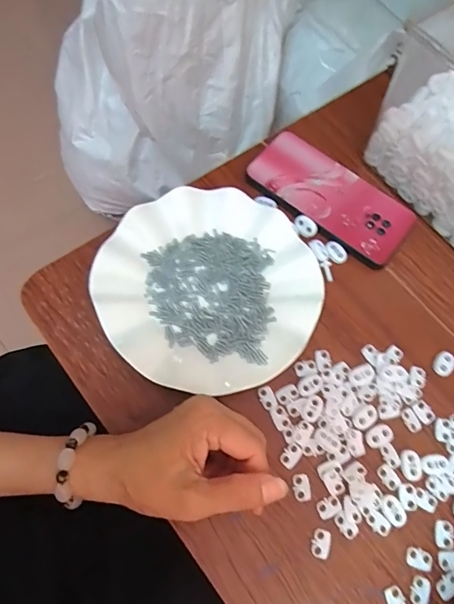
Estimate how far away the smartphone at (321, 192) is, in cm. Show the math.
Edge pixels: (262, 150), (399, 245)
Physical span parallel to the image plane ≈ 16.4 cm
Apparent span = sqrt((399 - 262)^2 + (245 - 150)^2) = 167 px
Focal length ≈ 420 px
Depth = focal length * physical span / apparent span = 420 * 16.4 / 167 = 41.2 cm
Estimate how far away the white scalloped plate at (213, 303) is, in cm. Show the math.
Edge pixels: (88, 287), (324, 287)
Physical span parallel to the image plane ≈ 20.4 cm
Apparent span = 324 - 88 = 236 px
Depth = focal length * physical span / apparent span = 420 * 20.4 / 236 = 36.3 cm
